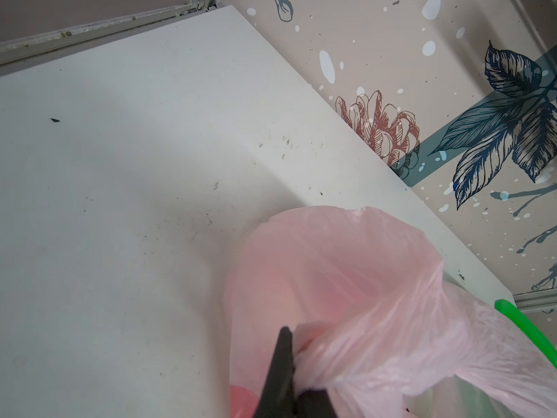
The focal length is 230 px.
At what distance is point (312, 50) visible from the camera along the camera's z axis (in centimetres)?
50.0

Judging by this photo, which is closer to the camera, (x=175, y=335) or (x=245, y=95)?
(x=175, y=335)

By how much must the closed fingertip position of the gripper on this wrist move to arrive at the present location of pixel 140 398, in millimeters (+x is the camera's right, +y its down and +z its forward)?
(-101, 76, 78)

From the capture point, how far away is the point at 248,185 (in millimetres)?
307

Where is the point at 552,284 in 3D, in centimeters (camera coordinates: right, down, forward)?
(84.1, 21.6, 67.4)

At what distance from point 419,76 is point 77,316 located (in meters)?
0.62

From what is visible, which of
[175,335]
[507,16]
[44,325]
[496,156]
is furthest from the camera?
[496,156]

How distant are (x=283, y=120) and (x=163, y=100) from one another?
0.643 ft

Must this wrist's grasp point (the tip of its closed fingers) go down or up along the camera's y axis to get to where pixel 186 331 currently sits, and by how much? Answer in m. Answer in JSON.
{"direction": "down", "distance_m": 0.047}

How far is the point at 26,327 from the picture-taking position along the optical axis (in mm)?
159

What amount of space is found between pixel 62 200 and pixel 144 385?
0.15 m

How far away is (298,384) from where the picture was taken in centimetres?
6.8

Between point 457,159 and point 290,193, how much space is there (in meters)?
0.48

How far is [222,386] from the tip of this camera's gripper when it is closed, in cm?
14.9

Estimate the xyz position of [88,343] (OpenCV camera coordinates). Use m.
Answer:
(-0.130, 0.086, 0.171)

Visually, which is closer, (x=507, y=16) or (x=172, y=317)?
(x=172, y=317)

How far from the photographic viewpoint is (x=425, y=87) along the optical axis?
0.48 m

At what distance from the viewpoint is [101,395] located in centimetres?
16.4

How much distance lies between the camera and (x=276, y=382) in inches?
2.65

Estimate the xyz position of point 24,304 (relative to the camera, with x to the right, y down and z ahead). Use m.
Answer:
(-0.164, 0.058, 0.163)

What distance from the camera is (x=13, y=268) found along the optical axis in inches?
6.56

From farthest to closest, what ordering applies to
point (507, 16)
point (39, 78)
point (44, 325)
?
1. point (507, 16)
2. point (39, 78)
3. point (44, 325)

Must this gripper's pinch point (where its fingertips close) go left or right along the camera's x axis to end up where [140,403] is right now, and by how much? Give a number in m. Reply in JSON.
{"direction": "left", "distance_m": 0.101}

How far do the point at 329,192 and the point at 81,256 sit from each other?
1.072 feet

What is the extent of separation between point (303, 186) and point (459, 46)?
0.40 meters

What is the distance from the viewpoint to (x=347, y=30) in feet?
1.51
